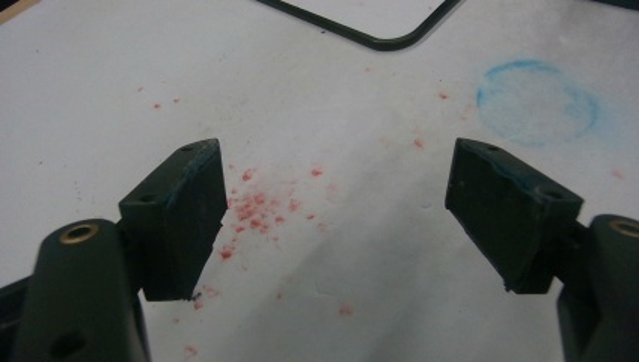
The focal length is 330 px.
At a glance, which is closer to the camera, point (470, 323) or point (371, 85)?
point (470, 323)

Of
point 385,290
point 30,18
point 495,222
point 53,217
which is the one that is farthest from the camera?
point 30,18

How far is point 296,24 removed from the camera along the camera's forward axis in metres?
0.200

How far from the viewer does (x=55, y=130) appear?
19.7 cm

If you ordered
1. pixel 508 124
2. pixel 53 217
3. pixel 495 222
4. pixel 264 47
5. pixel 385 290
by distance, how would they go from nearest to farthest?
pixel 495 222 < pixel 385 290 < pixel 508 124 < pixel 53 217 < pixel 264 47

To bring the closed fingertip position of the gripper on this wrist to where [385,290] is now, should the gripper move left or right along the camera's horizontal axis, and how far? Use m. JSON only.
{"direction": "right", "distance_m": 0.018}

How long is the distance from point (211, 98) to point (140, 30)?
0.108 m

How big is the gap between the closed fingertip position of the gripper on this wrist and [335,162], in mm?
37

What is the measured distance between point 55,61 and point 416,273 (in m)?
0.287

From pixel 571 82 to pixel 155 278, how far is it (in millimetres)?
174

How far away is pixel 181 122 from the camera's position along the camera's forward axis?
0.582 ft

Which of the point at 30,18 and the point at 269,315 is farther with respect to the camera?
the point at 30,18

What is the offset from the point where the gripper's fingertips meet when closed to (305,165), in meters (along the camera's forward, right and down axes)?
(0.039, -0.011, -0.003)

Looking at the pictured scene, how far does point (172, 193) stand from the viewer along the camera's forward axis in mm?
75

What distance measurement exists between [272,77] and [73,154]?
120 millimetres

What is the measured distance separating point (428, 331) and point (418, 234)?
0.033 m

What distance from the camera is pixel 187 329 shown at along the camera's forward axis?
120 mm

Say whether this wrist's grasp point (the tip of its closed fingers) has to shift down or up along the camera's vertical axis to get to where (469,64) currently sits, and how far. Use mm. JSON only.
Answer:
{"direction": "up", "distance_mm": 52}

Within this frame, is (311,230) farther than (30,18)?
No

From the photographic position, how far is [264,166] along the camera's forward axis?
0.495 feet

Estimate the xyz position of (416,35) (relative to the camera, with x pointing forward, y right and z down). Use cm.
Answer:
(17.0, 5.0, -7.6)

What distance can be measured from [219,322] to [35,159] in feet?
0.518

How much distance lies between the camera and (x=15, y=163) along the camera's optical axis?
0.189m

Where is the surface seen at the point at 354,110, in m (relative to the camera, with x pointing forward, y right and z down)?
(0.157, 0.017, -0.034)

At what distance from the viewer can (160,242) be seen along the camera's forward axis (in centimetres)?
7.3

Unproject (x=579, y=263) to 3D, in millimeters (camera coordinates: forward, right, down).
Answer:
(69, 55, 17)

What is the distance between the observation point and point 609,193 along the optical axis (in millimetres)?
115
